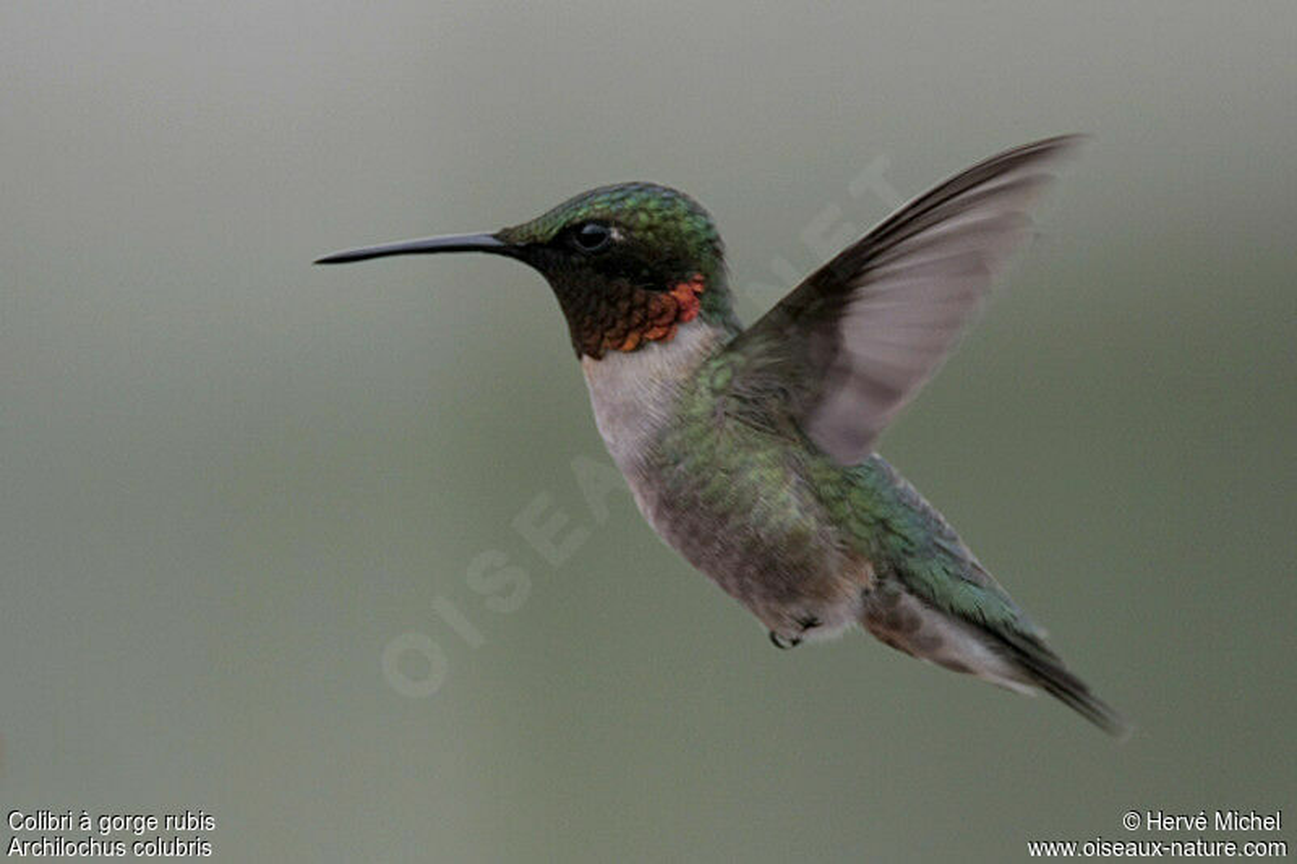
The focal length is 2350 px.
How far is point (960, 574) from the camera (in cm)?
23.9
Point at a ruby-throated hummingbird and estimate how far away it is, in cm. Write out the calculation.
Location: (798, 409)
Edge pixels: (584, 195), (1116, 733)
Size in the image = √((1116 − 584)² + (733 − 195)²) = 757 px
Real size ≈ 6.8 cm
Depth = focal length × real size ÷ size in the image = 2350 × 6.8 ÷ 757 = 21.1 cm
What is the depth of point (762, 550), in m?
0.218
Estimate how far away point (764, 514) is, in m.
0.219
